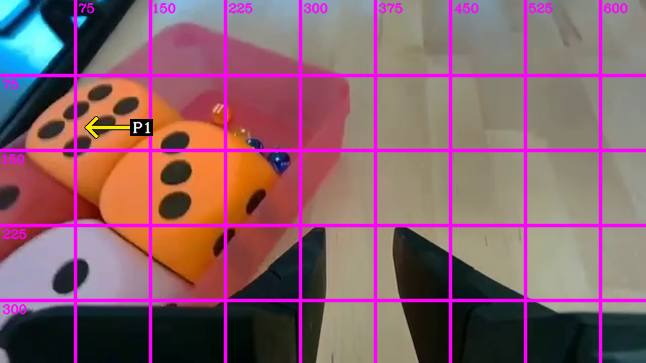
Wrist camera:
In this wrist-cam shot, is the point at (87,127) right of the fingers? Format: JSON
{"estimate": false}
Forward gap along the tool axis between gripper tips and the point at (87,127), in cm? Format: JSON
{"estimate_cm": 10.8}
